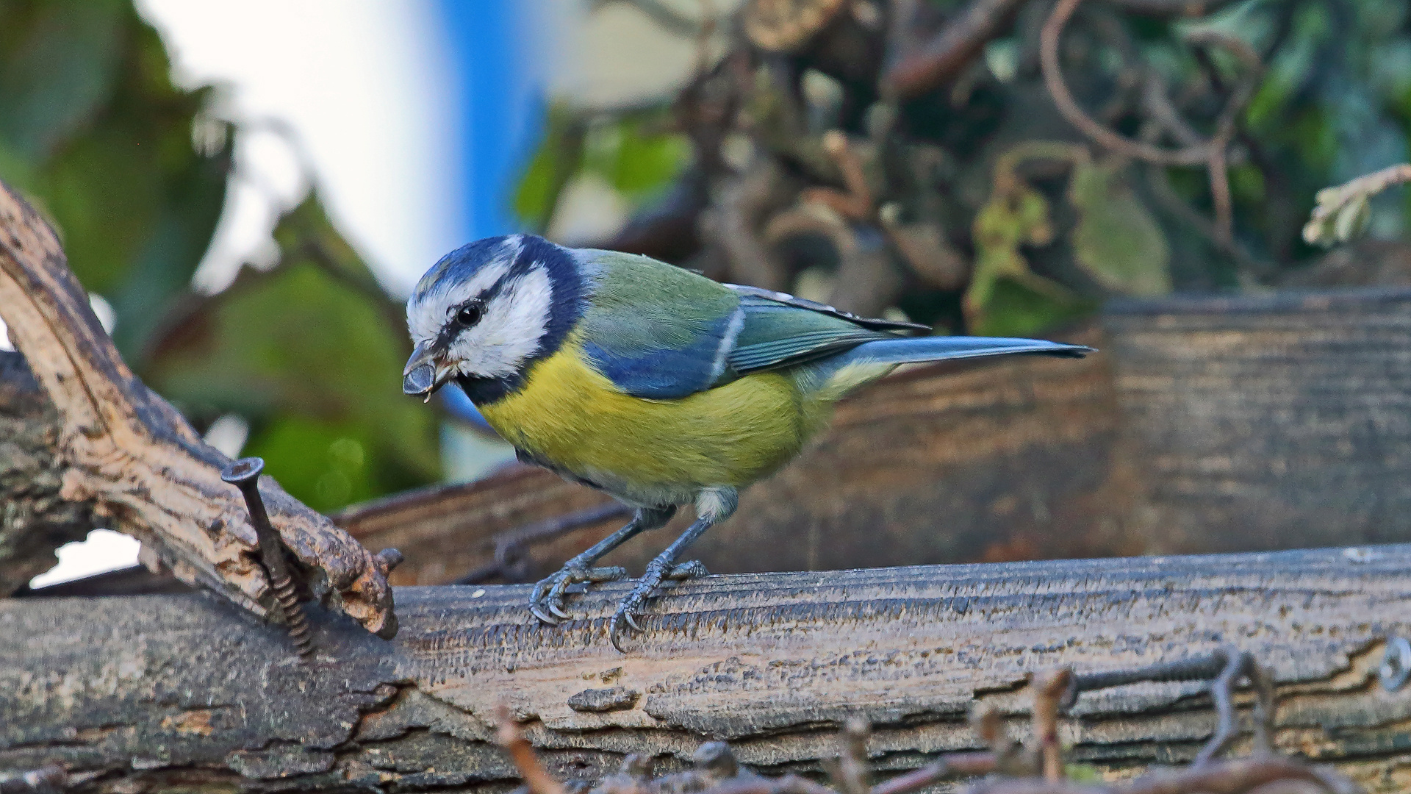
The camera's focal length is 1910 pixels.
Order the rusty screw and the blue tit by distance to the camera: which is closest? The rusty screw is nearer.
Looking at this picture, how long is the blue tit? Best guess, 118 mm.
